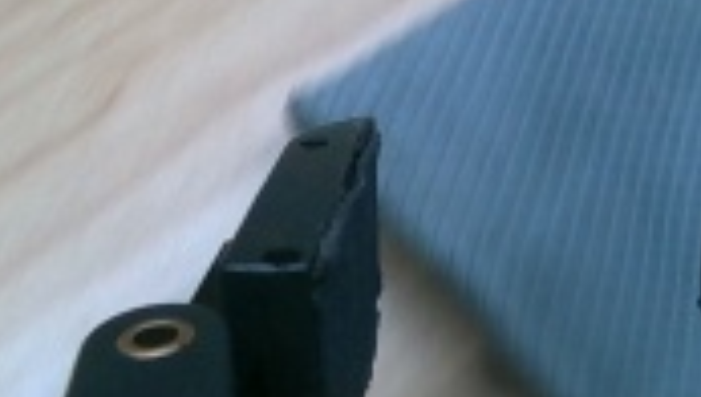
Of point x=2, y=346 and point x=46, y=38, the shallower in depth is point x=2, y=346.
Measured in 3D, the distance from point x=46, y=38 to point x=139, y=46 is 17 mm.
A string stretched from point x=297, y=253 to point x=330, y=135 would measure 26 mm.
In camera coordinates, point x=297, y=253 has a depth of 77 mm.
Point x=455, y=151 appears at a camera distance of 148 mm.
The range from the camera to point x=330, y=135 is 101 mm.
